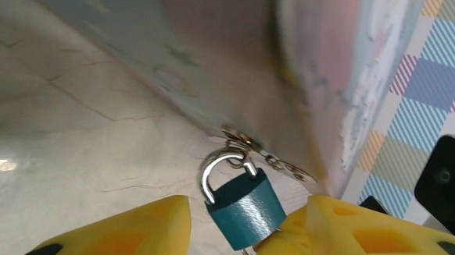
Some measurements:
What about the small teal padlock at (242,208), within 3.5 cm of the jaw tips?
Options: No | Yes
Yes
